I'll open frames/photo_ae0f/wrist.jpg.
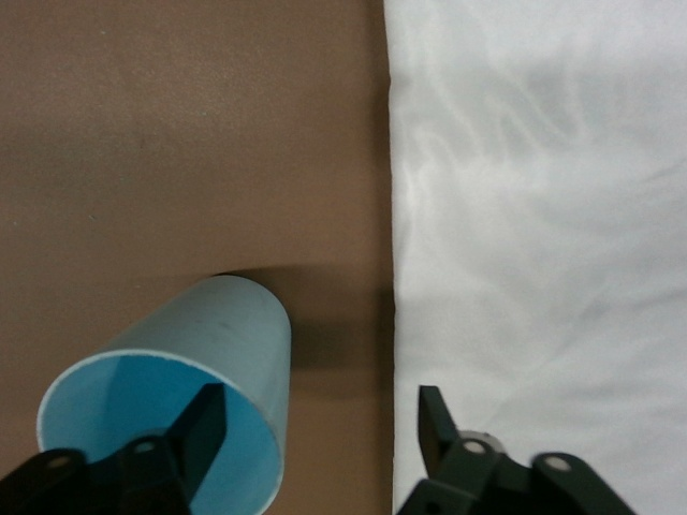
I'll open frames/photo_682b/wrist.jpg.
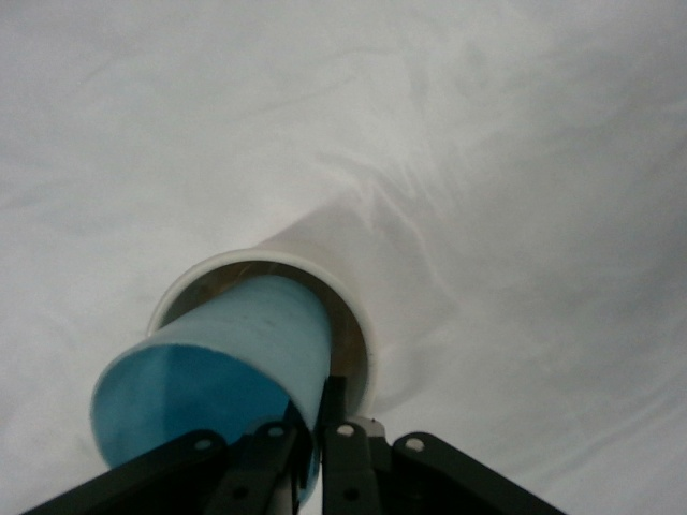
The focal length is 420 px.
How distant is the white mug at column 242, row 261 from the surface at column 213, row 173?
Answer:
5.7 centimetres.
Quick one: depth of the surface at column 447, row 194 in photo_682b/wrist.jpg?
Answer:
23.9 centimetres.
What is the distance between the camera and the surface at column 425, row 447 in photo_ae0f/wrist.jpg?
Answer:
14.1 centimetres.
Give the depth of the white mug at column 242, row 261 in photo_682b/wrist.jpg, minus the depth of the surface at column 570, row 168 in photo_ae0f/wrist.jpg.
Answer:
5.0 centimetres.
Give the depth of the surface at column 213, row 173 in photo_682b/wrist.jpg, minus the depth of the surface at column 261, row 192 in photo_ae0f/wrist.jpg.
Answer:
5.2 centimetres.
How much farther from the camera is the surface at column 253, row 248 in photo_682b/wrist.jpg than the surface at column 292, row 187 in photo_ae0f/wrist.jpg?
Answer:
6.1 centimetres.
